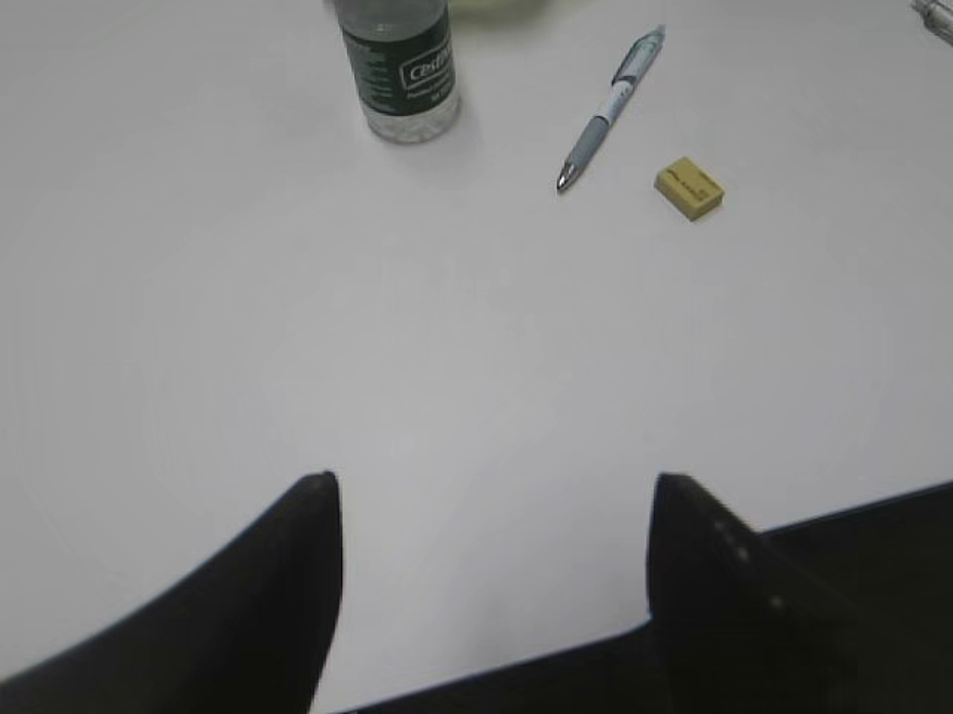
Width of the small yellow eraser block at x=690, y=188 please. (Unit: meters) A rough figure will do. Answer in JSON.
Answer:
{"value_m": 0.03}
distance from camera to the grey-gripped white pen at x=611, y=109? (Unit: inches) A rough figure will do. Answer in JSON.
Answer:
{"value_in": 17}
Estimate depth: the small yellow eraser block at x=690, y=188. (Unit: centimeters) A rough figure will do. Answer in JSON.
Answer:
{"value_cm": 40}
